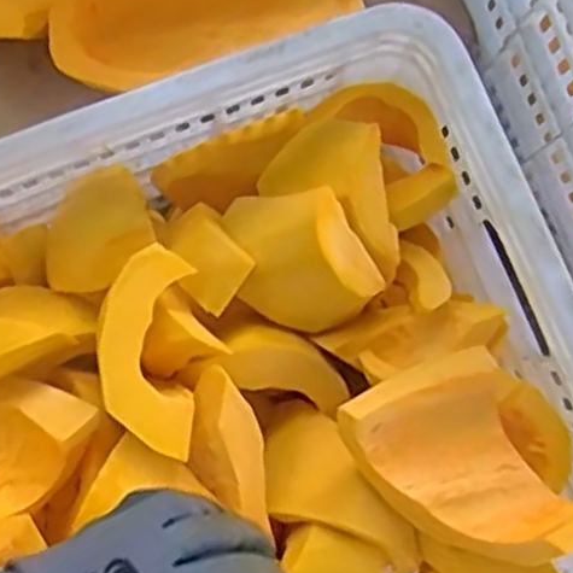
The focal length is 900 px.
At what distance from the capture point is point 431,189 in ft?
1.804

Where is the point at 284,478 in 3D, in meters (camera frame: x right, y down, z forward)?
(-0.002, 0.115, 0.546)

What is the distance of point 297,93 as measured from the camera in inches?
22.23

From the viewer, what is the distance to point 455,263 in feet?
1.979

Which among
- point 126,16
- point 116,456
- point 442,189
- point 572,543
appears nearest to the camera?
point 572,543

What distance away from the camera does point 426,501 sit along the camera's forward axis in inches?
19.98

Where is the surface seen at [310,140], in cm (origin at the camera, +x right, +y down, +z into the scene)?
(1.5, -9.2, 56.2)

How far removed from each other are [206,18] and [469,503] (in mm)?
399

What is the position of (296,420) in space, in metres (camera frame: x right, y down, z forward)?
(0.006, 0.084, 0.567)

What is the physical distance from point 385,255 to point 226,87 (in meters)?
0.136

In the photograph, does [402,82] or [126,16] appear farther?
[126,16]

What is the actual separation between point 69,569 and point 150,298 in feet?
0.543

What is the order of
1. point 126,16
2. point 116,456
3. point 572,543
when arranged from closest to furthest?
point 572,543
point 116,456
point 126,16

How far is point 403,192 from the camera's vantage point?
555 millimetres

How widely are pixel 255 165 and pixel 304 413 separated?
6.36 inches

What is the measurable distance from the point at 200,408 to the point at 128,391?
4.1 cm

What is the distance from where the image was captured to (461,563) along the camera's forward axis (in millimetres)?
533

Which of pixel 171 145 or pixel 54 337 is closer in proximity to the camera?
pixel 54 337

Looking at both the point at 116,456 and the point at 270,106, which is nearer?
the point at 116,456

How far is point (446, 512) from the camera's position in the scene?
50.4 cm

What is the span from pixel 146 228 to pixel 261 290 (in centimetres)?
7.7

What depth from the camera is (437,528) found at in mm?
507

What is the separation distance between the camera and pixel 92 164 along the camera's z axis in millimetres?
554
